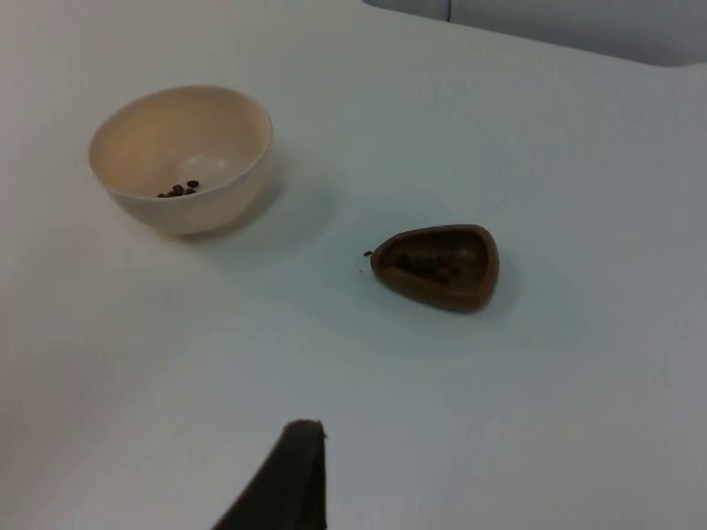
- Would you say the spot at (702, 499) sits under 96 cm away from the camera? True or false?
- True
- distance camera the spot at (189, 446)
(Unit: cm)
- Somewhere near 43.1 cm.
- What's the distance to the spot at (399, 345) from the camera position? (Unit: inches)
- Roughly 18.7 in.
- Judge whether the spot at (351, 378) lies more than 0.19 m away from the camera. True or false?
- True
